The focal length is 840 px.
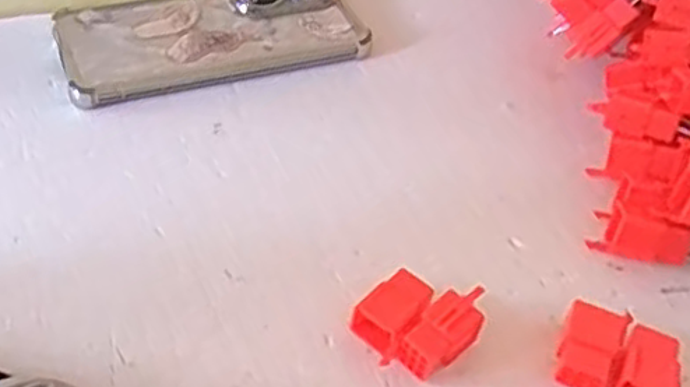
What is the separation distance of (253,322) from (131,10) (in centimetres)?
20.8

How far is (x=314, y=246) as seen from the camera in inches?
14.51

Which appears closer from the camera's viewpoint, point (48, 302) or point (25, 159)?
point (48, 302)

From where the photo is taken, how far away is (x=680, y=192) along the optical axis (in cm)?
36.4

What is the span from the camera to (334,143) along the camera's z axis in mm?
417

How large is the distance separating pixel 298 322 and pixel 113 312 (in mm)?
75

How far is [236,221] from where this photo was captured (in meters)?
0.37

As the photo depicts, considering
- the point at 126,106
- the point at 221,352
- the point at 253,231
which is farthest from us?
the point at 126,106

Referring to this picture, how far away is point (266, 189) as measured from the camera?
0.39 metres

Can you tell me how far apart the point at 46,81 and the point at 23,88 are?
0.042ft

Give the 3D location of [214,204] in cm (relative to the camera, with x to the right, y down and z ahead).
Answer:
(-5.9, 0.5, 37.7)

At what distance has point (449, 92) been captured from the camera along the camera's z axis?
455 millimetres

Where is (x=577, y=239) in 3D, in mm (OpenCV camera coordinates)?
(102, 20, 390)

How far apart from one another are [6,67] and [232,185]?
5.93 inches

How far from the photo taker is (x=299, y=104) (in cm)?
43.3

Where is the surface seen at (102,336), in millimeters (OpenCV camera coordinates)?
(-96, 57, 329)

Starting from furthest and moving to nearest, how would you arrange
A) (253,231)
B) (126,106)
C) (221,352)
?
(126,106)
(253,231)
(221,352)

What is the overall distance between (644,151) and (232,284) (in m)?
0.20

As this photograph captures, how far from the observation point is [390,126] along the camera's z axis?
43.1 centimetres

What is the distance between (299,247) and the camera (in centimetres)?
36.7

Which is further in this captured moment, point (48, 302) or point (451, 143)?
point (451, 143)

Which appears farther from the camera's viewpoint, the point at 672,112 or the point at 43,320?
the point at 672,112

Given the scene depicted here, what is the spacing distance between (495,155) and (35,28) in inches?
10.26
